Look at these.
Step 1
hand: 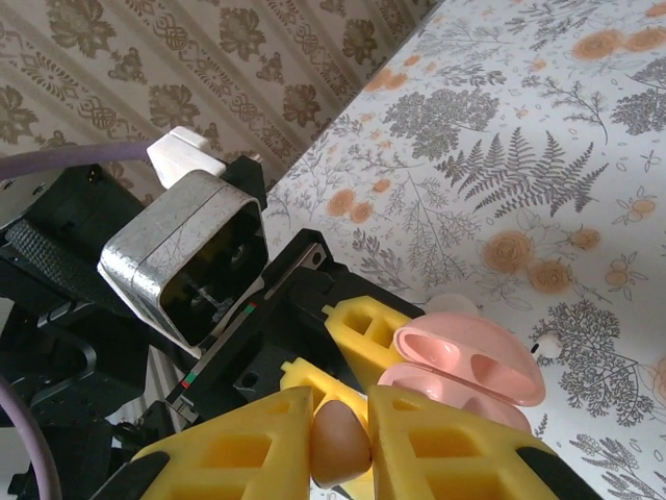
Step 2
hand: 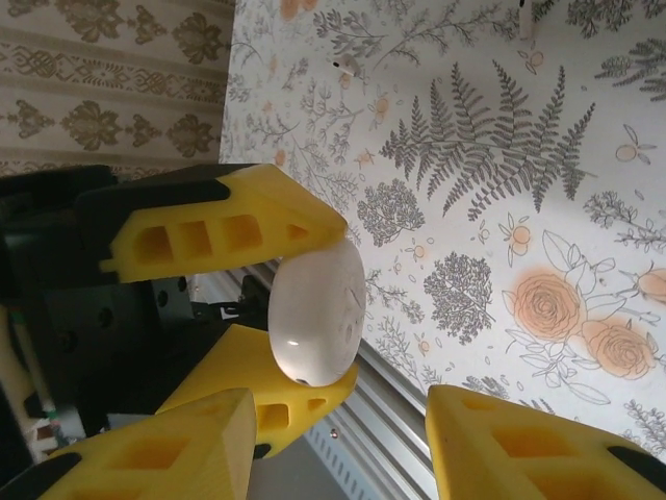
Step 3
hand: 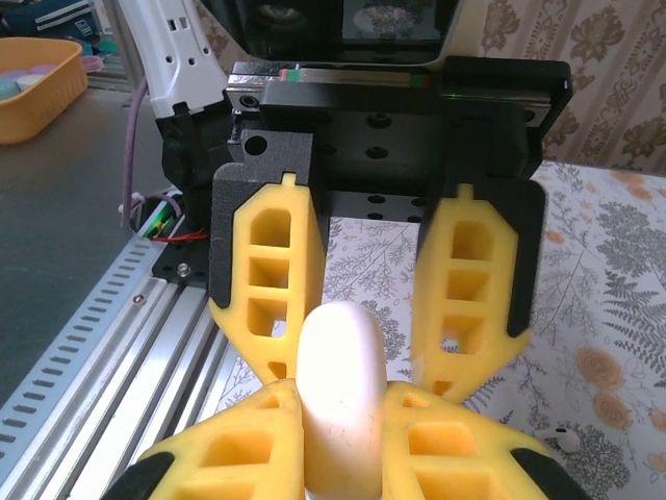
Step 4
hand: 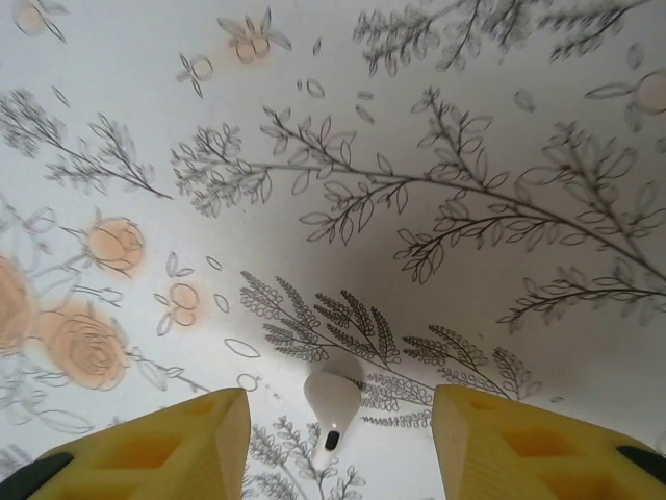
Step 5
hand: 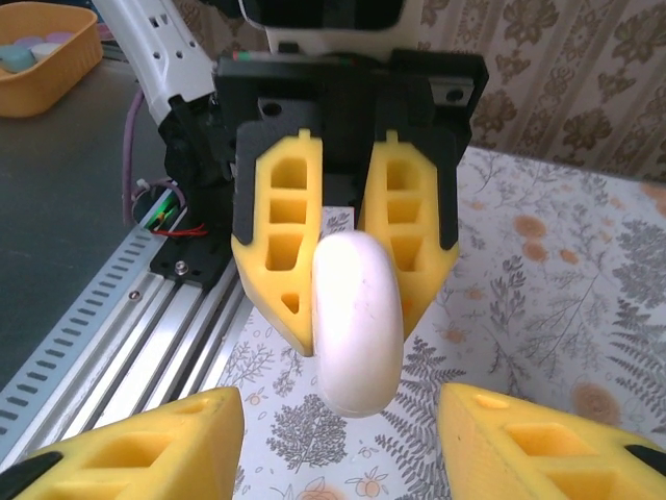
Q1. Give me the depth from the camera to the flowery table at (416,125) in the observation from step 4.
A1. 3.9 inches or so.

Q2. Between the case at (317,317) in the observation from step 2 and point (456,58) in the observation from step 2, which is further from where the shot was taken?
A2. Point (456,58) in the observation from step 2 is further away.

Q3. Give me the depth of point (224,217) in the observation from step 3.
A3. 4.3 inches, roughly.

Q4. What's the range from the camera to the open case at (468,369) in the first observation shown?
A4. 5.0 inches or so.

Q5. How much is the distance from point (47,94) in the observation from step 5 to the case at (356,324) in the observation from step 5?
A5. It comes to 26.9 inches.

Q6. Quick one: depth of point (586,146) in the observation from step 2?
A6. Maybe 8.3 inches.

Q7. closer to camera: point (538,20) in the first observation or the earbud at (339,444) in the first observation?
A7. The earbud at (339,444) in the first observation is closer to the camera.

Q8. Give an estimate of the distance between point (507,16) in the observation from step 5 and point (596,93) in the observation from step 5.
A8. ~6.8 inches

